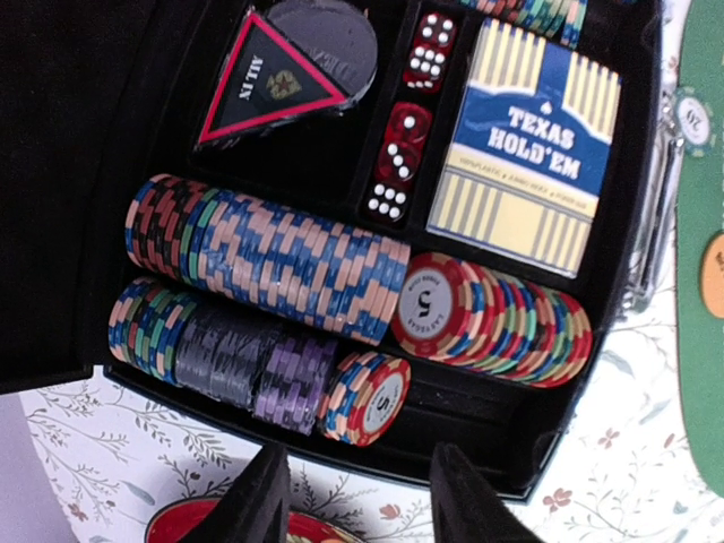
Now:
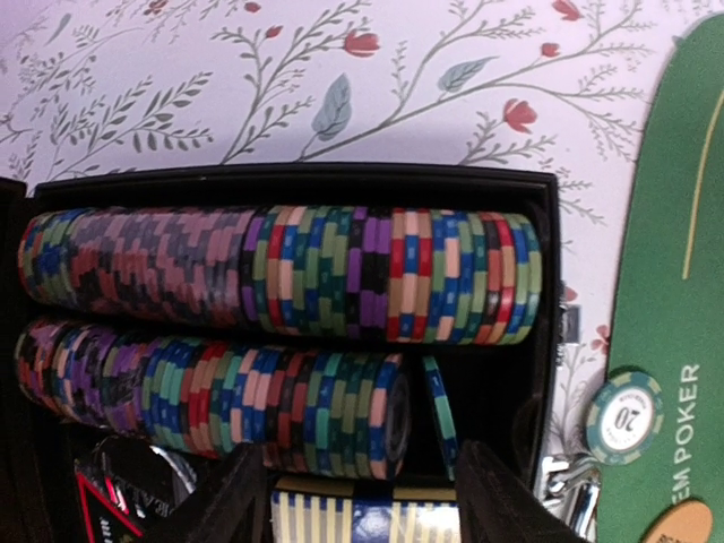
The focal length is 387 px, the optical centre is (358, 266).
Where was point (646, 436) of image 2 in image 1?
[706, 143]
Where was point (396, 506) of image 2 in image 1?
[575, 54]
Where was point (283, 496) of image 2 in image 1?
[495, 22]
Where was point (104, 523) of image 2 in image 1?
[257, 62]
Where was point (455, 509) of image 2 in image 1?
[614, 75]
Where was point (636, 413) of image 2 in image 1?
[699, 120]
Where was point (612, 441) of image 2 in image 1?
[685, 129]
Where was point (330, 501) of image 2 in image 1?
[530, 35]
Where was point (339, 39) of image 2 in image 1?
out of view
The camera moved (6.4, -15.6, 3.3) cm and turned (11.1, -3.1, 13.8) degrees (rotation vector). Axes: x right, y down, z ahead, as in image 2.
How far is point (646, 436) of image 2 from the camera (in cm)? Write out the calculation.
Match in image 1: (706, 143)
Lens distortion: too large to triangulate
Estimated depth ≈ 11.8 cm
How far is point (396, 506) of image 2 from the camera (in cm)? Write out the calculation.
Match in image 1: (575, 54)
Lens distortion: too large to triangulate
Estimated depth ≈ 10.4 cm
